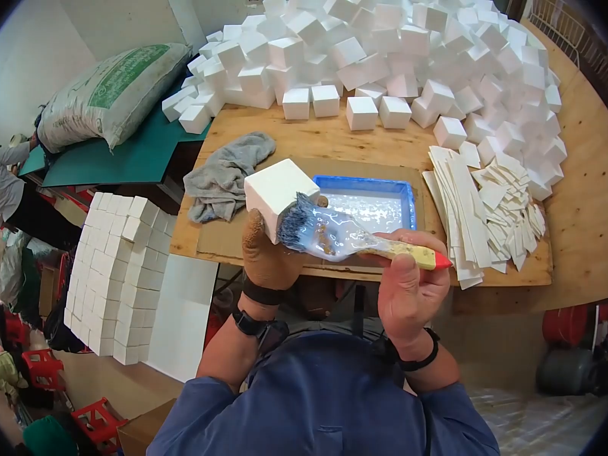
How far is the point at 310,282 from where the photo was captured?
3.943 ft

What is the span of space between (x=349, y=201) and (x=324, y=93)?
31.2 cm

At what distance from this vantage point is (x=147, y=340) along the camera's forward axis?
2.085 ft

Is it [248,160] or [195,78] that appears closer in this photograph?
[248,160]

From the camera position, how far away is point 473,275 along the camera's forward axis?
389mm

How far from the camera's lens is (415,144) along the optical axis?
0.55 m

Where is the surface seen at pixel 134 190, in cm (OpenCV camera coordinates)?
(-77.3, -17.3, 85.8)

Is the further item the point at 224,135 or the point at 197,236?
the point at 224,135

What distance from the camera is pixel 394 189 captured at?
45.6 cm

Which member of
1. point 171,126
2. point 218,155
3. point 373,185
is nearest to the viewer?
point 373,185

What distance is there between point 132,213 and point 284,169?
0.61m

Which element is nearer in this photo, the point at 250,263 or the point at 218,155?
the point at 250,263

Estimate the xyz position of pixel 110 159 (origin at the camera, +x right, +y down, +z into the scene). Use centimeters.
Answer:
(-69.4, -24.9, 60.1)

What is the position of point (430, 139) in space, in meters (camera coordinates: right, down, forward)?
(0.353, -0.246, 0.554)

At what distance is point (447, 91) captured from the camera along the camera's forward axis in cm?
45.0

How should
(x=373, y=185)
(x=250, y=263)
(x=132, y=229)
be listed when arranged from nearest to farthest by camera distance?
1. (x=250, y=263)
2. (x=373, y=185)
3. (x=132, y=229)

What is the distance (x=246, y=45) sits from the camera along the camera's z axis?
50.5 centimetres

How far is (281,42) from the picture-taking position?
1.455 feet

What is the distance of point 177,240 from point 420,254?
1.669 ft

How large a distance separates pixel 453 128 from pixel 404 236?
48.4 cm

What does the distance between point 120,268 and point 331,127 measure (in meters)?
0.78

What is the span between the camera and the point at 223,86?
575 millimetres

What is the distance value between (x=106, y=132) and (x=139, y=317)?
606 mm
